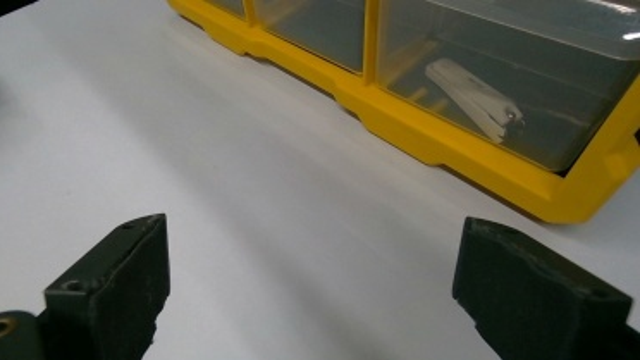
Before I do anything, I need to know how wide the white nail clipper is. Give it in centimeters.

1.7

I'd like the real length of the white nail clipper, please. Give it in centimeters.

4.9

